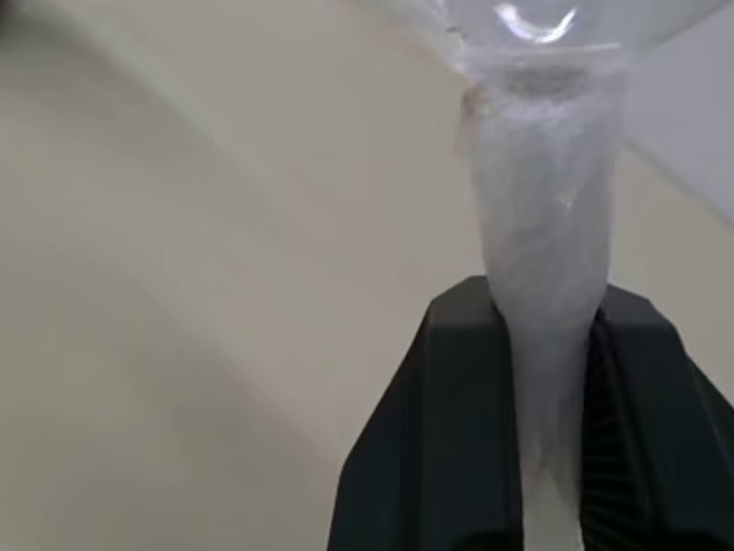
Question: What is the depth value of the surface at (230, 368)? Use a full sentence.
Answer: The depth of the surface at (230, 368) is 23.9 cm.

Question: Please report the distance between the lens and the surface at (524, 91). Use a full sentence.
Answer: Looking through the camera, the surface at (524, 91) is about 7.8 cm away.

Question: I'd like the distance from the camera to the surface at (513, 153). Use a full sentence.
Answer: The surface at (513, 153) is at a depth of 7.5 cm.

Question: Of the surface at (505, 274) and the surface at (141, 79), which sits deeper in the scene? Use a full sentence.
Answer: Between the surface at (141, 79) and the surface at (505, 274), the one that lies farther from the camera is the surface at (141, 79).

Question: How far into the scene is the surface at (688, 374), counting from the camera? Use a full sentence.
Answer: The range from the camera to the surface at (688, 374) is 6.8 cm.

Question: How much distance separates the camera from the surface at (557, 442)? Use a full sentence.
Answer: The surface at (557, 442) appears at a camera distance of 7.9 cm.

Question: How far is the surface at (524, 91) from the surface at (141, 79)? Use a full sentence.
Answer: The actual distance between the surface at (524, 91) and the surface at (141, 79) is close to 30.9 cm.

